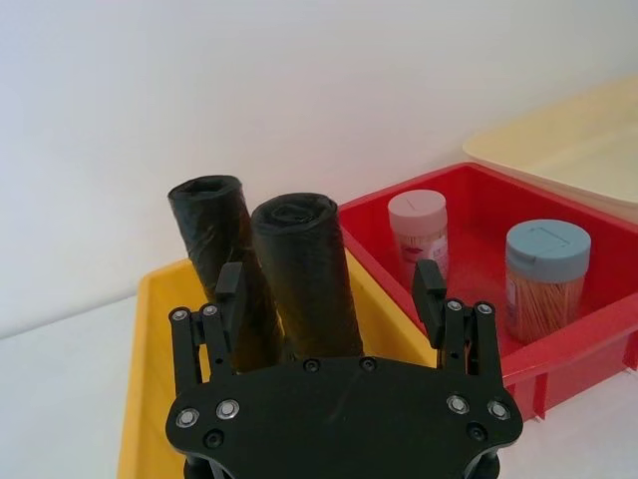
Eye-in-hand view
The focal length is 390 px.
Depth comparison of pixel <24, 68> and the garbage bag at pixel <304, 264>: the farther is pixel <24, 68>.
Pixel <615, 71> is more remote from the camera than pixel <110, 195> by 13.2 centimetres.
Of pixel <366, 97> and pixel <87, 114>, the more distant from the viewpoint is pixel <366, 97>.
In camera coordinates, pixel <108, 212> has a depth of 40.0 centimetres.
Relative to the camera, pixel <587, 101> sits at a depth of 52.0 centimetres.
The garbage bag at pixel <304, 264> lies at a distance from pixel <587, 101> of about 53.2 centimetres.
